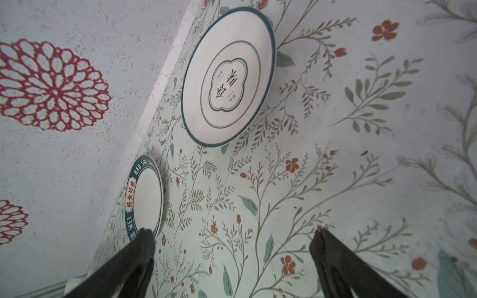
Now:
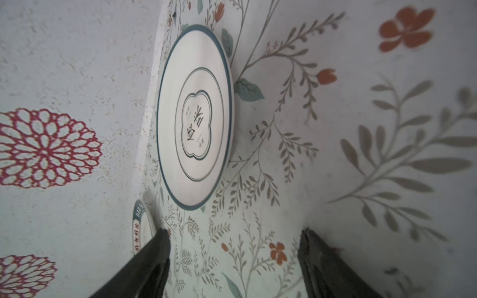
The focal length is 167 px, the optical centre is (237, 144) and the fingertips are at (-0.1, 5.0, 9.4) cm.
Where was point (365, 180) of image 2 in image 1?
[356, 108]
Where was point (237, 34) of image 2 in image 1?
[277, 20]
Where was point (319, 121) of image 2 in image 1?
[332, 78]
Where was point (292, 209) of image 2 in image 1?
[307, 134]
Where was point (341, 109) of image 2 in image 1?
[347, 70]
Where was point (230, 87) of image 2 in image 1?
[275, 53]
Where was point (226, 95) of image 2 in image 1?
[269, 59]
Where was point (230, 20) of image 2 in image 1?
[273, 10]
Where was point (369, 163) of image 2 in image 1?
[359, 99]
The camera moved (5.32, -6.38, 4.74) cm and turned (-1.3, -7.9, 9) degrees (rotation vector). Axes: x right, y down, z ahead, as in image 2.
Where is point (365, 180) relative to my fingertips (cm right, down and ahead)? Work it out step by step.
Same point in image 1: (356, 108)
Lens distortion: small
With the camera's turn undone = (356, 108) rotated by (1.3, 7.9, -9) degrees = (387, 77)
Parallax in y = 77 - 180 = -103 px
Pixels from centre = 77 - 144 = -67 px
Depth = (focal length * move down - pixels from centre * move ahead) / parallax = (167 * (-6.38) - (-67) * 4.74) / (-103) = (-1065.46 - (-317.58)) / (-103) = -747.88 / (-103) = 7.3 cm
Right of the camera = (x - centre x) * depth / focal length = (365 - 237) * 7.3 / 167 = 5.6 cm
Down from the camera = (y - centre y) * depth / focal length = (180 - 144) * 7.3 / 167 = 1.6 cm
From the fingertips = (right, down, depth) - fingertips = (5.6, 1.6, 7.3) - (-0.1, 5.0, 9.4) = (5.7, -3.4, -2.1) cm
Between the fingers? no
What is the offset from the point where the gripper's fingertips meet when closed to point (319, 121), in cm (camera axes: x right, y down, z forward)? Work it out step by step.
Same point in image 1: (332, 78)
Lens distortion: small
With the camera's turn undone = (332, 78) rotated by (1.3, 7.9, -9) degrees = (353, 50)
Parallax in y = 50 - 121 = -71 px
Pixels from centre = 50 - 144 = -94 px
Depth = (focal length * move down - pixels from centre * move ahead) / parallax = (167 * (-6.38) - (-94) * 4.74) / (-71) = (-1065.46 - (-445.56)) / (-71) = -619.9 / (-71) = 8.7 cm
Right of the camera = (x - centre x) * depth / focal length = (319 - 237) * 8.7 / 167 = 4.3 cm
Down from the camera = (y - centre y) * depth / focal length = (121 - 144) * 8.7 / 167 = -1.2 cm
From the fingertips = (right, down, depth) - fingertips = (4.3, -1.2, 8.7) - (-0.1, 5.0, 9.4) = (4.4, -6.2, -0.7) cm
Between the fingers? no
